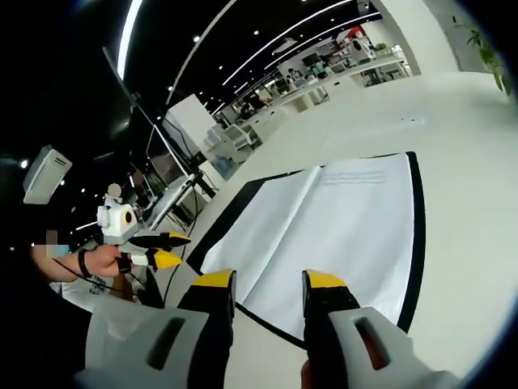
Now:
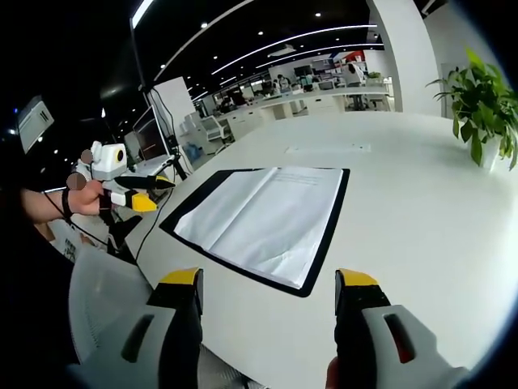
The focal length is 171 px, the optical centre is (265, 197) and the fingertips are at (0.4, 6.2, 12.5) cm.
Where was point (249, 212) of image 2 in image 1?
[297, 235]
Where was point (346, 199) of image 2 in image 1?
[426, 195]
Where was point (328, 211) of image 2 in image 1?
[410, 217]
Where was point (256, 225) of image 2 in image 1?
[312, 254]
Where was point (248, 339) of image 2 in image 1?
out of view
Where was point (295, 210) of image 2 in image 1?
[365, 224]
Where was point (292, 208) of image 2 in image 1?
[360, 222]
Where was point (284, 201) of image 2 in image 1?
[344, 212]
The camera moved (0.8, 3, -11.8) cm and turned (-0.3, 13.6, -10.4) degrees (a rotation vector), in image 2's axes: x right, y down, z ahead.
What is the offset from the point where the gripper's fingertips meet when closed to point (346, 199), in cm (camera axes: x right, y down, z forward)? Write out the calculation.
In image 1: (426, 195)
Lens distortion: too large to triangulate
Depth by eye ≈ 30.9 cm
Right of the camera ≈ 15.9 cm
Down from the camera ≈ 0.3 cm
From the fingertips = (right, down, depth) - fingertips = (15.9, 0.3, 30.9) - (0.4, 6.2, 12.5) = (15.5, -5.9, 18.4) cm
Between the fingers? no
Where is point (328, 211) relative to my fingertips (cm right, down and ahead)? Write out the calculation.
In image 1: (410, 217)
Lens distortion: too large to triangulate
Depth by eye ≈ 29.3 cm
Right of the camera ≈ 11.3 cm
Down from the camera ≈ 2.5 cm
From the fingertips = (right, down, depth) - fingertips = (11.3, 2.5, 29.3) - (0.4, 6.2, 12.5) = (10.9, -3.7, 16.8) cm
Between the fingers? no
